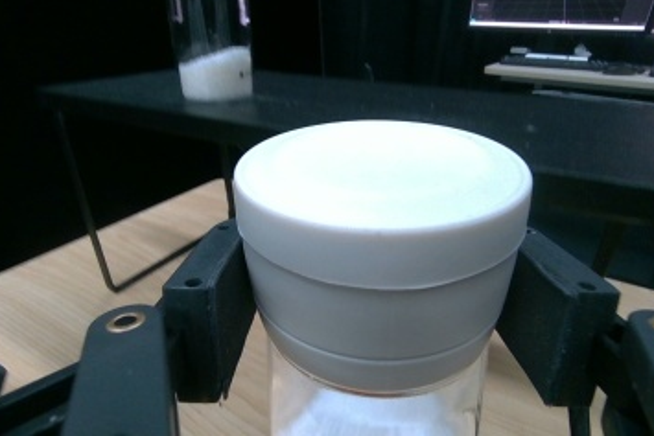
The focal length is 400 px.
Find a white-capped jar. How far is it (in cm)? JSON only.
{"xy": [382, 203], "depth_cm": 6.7}
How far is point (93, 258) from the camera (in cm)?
46.4
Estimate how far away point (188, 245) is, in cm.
49.7
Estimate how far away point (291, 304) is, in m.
0.07
